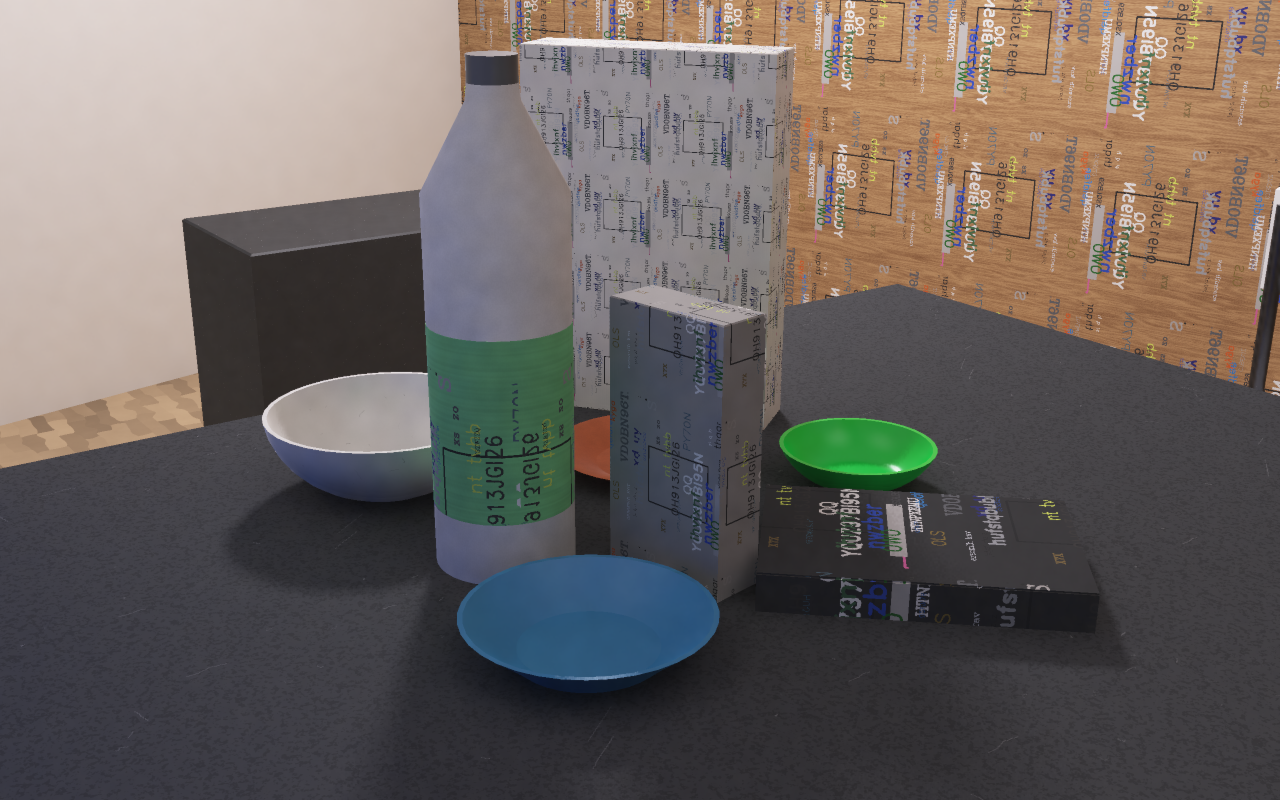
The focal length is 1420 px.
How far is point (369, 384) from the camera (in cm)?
106.5
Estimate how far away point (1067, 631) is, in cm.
80.9
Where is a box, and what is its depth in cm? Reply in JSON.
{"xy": [686, 434], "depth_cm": 82.2}
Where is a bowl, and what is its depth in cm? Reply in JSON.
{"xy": [357, 427], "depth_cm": 105.6}
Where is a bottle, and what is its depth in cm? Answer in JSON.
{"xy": [498, 333], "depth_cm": 80.6}
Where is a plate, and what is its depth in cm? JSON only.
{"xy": [588, 620], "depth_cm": 81.0}
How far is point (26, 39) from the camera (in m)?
3.56
